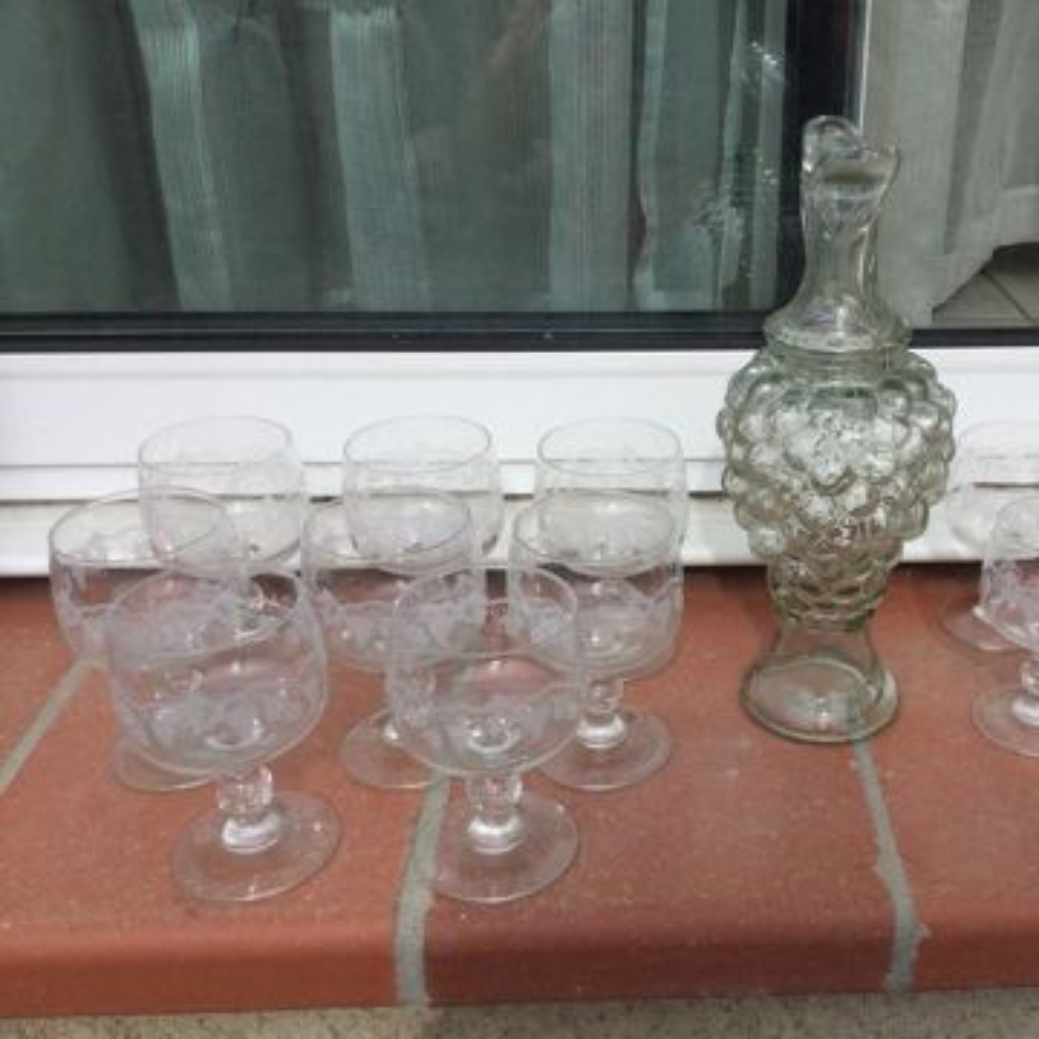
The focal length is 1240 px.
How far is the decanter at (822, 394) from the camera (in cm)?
62.7
